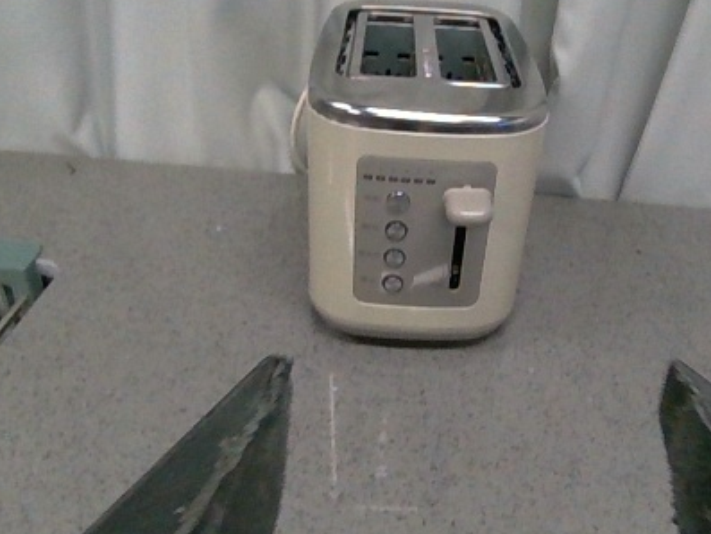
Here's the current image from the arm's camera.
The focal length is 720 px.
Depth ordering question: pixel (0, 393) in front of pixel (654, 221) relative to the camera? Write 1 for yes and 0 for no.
1
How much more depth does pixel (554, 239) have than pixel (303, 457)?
About 20.8 centimetres
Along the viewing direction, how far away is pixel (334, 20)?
About 54.5 centimetres
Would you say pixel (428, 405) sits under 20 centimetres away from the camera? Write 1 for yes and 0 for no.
0
